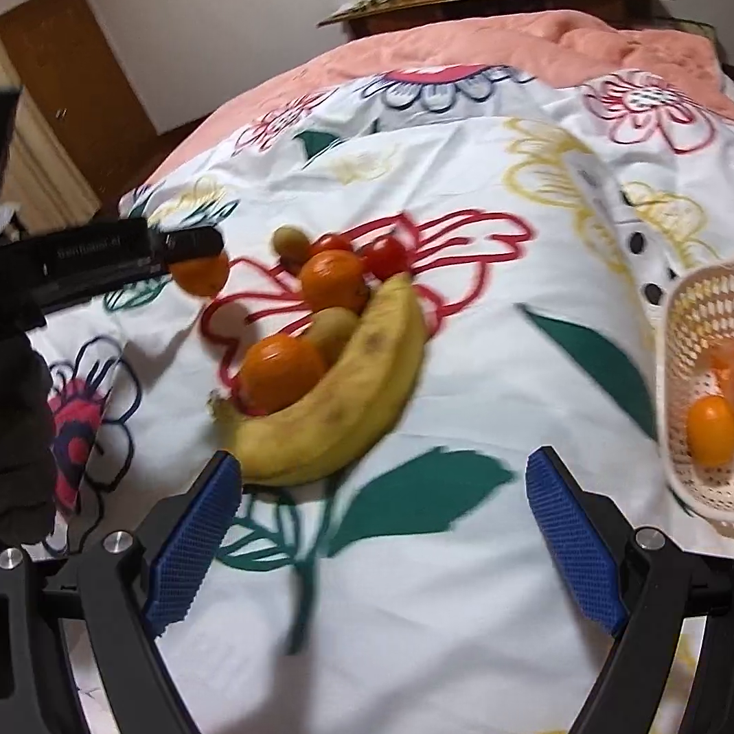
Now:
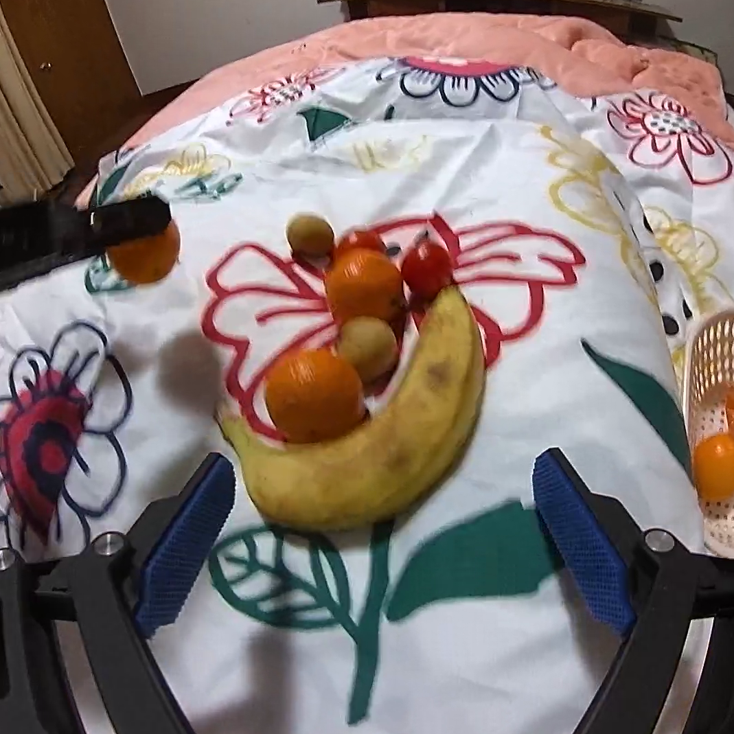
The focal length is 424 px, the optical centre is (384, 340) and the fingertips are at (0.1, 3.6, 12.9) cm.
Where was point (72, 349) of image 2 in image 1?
[93, 359]
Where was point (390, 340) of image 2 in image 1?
[351, 324]
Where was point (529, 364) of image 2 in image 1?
[467, 330]
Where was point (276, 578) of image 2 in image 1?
[246, 530]
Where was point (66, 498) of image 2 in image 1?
[86, 479]
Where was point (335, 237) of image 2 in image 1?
[309, 244]
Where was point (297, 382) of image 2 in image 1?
[264, 361]
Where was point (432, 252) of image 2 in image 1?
[389, 244]
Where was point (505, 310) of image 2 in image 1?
[453, 286]
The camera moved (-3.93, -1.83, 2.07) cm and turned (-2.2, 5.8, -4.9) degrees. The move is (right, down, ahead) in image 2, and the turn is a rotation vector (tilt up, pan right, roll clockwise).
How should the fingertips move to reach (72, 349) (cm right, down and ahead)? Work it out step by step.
Same point in image 1: (93, 359)
Lens distortion: significant, but it mostly cancels in the depth
Corrected for the turn = (93, 359) rotated by (2.2, -5.8, 4.9) degrees = (25, 315)
Disparity in x = 25 - 72 = -47 px
Pixels from centre = 25 - 384 = -359 px
Depth = (focal length × move right - pixels from centre × move ahead) / disparity = (424 × (-3.93) - (-359) × 2.07) / (-47) = (-1666.32 - (-743.13)) / (-47) = -923.19 / (-47) = 19.6 cm
Right of the camera ≈ -18.0 cm
Down from the camera ≈ 0.5 cm
Offset = (right, down, depth) - fingertips = (-18.0, 0.5, 19.6) - (0.1, 3.6, 12.9) = (-18.1, -3.1, 6.7) cm
Between the fingers? no
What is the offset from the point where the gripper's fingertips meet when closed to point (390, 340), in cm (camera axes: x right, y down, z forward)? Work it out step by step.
Same point in image 1: (351, 324)
Lens distortion: small
Corrected for the turn = (351, 324) rotated by (2.2, -5.8, 4.9) degrees = (309, 303)
Disparity in x = 309 - 390 = -81 px
Pixels from centre = 309 - 384 = -75 px
Depth = (focal length × move right - pixels from centre × move ahead) / disparity = (424 × (-3.93) - (-75) × 2.07) / (-81) = (-1666.32 - (-155.25)) / (-81) = -1511.07 / (-81) = 18.7 cm
Right of the camera = (x - centre x) × depth / focal length = (390 - 384) × 18.7 / 424 = 0.3 cm
Down from the camera = (y - centre y) × depth / focal length = (340 - 340) × 18.7 / 424 = 0.0 cm
Offset = (right, down, depth) - fingertips = (0.3, 0.0, 18.7) - (0.1, 3.6, 12.9) = (0.2, -3.6, 5.8) cm
Between the fingers? no
